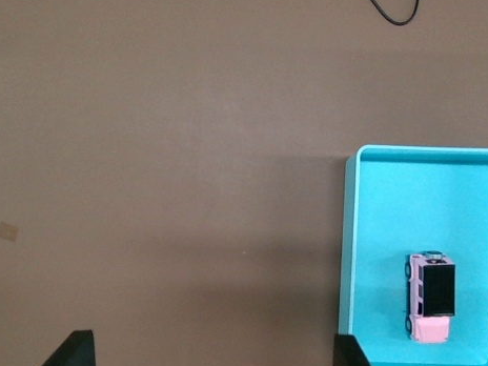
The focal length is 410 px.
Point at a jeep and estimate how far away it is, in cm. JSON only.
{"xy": [430, 298], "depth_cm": 53.6}
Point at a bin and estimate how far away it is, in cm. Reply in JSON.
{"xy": [452, 151], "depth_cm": 47.3}
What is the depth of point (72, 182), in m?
0.595
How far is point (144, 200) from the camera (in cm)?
59.3
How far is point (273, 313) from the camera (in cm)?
59.5
